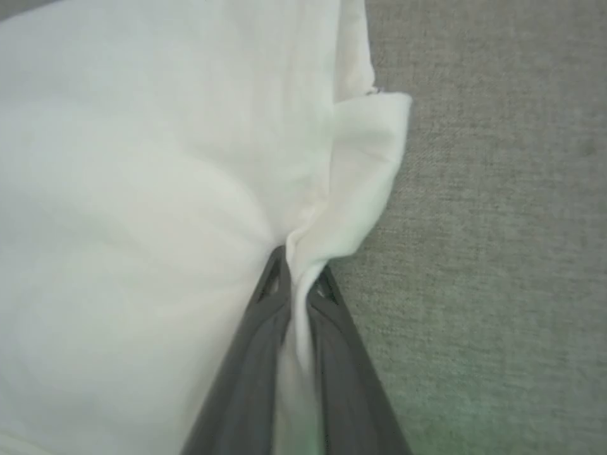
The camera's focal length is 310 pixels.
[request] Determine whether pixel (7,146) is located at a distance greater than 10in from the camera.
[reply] no
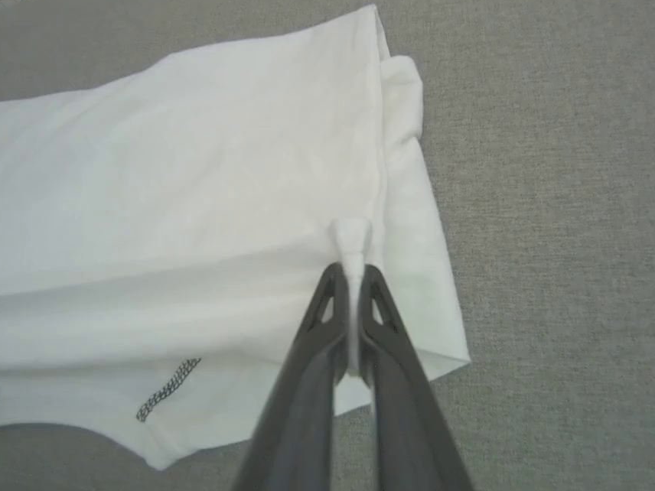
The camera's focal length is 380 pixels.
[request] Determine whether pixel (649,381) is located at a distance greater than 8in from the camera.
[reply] no
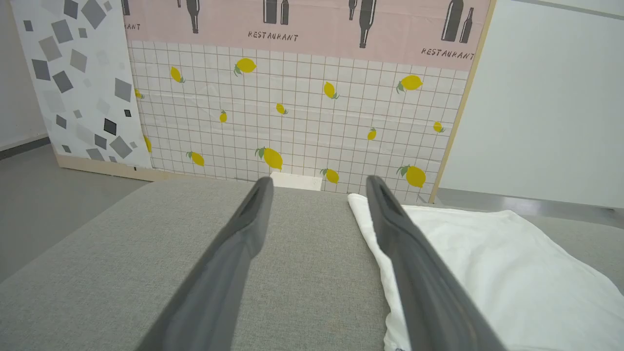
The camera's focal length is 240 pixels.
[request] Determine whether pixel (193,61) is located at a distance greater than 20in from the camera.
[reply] yes
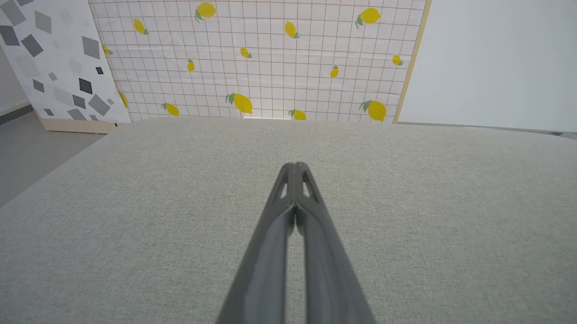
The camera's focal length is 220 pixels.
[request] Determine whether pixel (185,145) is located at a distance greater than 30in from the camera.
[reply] no
